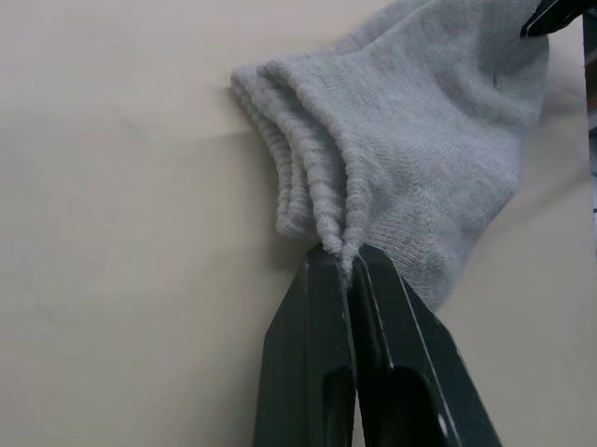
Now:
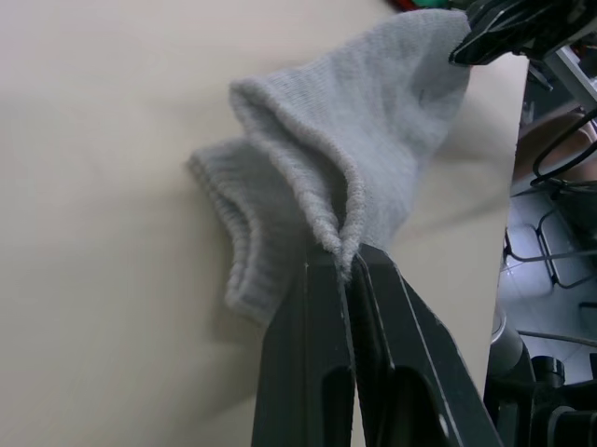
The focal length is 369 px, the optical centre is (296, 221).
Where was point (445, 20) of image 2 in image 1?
out of view
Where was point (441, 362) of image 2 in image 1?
on the gripper
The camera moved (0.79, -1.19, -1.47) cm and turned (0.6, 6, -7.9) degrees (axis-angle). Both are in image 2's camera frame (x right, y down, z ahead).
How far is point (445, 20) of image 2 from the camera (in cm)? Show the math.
In image 1: out of view, so can't triangulate
Depth ≈ 17.5 cm
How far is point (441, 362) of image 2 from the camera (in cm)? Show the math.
In image 1: it moves with the camera, so can't triangulate
Depth ≈ 5.9 cm
